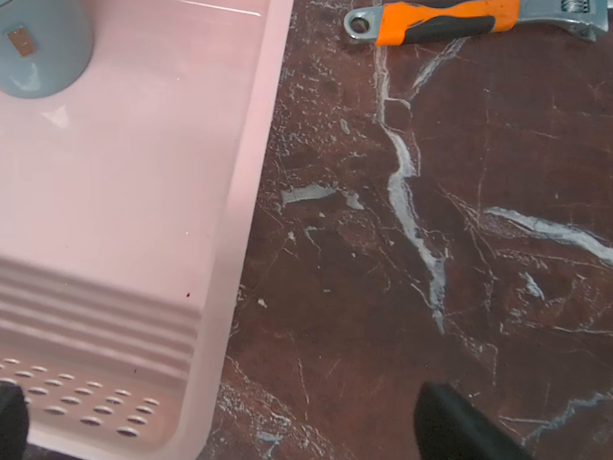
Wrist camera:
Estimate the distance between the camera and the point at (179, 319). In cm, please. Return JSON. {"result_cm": 23}
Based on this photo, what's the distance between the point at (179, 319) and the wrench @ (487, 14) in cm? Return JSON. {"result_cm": 27}
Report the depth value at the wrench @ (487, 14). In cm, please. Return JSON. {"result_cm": 29}
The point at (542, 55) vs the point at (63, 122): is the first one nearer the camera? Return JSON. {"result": false}
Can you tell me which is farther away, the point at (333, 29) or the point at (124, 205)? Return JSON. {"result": "point at (333, 29)"}
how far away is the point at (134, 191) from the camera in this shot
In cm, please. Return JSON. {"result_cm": 24}
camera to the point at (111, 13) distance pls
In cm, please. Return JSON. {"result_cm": 26}
